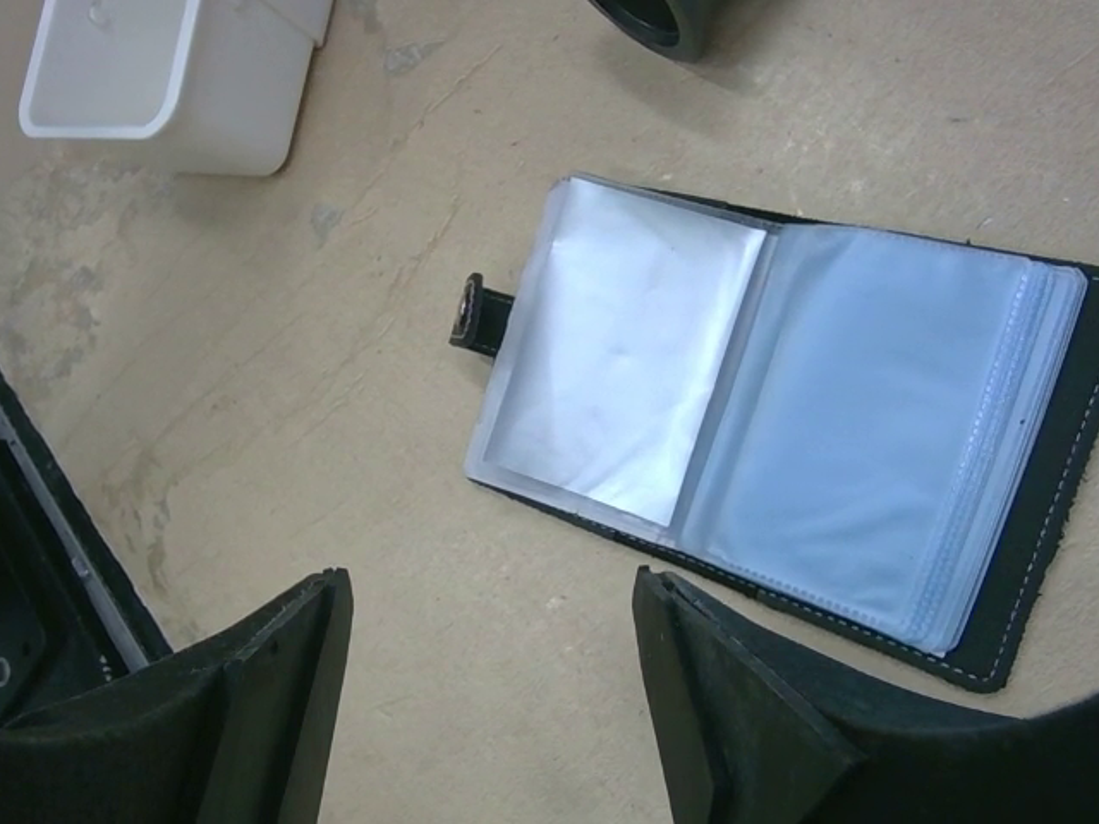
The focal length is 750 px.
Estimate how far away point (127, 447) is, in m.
0.338
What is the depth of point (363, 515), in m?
0.272
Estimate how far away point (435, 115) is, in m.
0.277
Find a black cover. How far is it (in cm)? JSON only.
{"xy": [972, 668], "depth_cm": 17.5}
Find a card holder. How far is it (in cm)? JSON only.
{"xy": [892, 416], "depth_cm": 18.6}
